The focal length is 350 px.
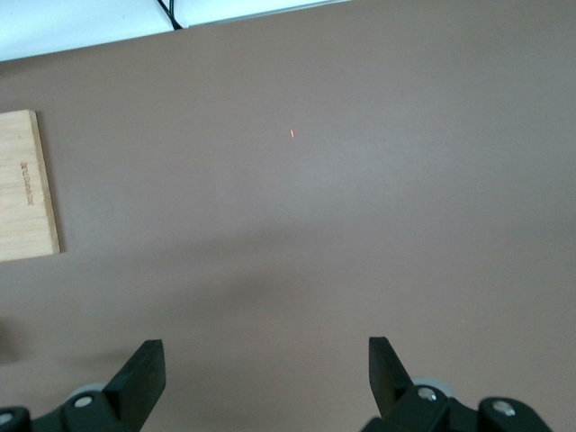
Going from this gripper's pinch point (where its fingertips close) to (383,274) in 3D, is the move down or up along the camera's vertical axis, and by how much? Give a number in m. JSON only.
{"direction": "down", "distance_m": 0.034}

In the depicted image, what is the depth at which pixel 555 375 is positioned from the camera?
56.5 cm

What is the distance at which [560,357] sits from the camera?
0.56 m

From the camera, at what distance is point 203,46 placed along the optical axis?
0.56 m

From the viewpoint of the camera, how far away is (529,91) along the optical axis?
1.796 feet

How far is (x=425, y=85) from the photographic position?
0.55 m

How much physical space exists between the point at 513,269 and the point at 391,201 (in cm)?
22.7

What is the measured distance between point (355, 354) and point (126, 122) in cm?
54.0

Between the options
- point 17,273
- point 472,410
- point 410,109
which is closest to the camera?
point 472,410

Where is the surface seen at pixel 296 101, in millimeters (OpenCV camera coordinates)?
(10, -188, 562)

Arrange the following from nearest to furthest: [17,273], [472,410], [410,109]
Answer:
[472,410] → [410,109] → [17,273]

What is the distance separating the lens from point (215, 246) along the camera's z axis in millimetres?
578

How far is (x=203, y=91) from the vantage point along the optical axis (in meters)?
0.57

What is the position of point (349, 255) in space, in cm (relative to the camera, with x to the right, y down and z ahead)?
(9.7, 6.2, 57.0)

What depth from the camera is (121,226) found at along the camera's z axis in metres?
0.58

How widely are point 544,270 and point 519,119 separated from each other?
24.7 centimetres

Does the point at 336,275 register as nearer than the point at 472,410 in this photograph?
No

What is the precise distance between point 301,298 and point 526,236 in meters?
0.38

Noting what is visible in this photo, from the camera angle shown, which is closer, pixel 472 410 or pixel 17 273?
pixel 472 410

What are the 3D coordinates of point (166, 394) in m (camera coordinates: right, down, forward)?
(-0.211, 0.303, 0.591)

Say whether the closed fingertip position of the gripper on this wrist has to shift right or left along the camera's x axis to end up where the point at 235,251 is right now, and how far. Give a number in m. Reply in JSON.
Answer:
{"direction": "left", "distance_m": 0.080}

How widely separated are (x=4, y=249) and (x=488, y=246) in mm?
799

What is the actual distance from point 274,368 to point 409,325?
0.778 ft

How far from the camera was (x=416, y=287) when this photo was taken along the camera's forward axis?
568mm

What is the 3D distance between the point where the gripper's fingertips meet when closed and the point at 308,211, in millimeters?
414

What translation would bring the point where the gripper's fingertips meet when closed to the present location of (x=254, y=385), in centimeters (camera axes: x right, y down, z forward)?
(-5.0, 22.5, 42.2)

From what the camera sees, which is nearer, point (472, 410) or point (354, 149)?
point (472, 410)
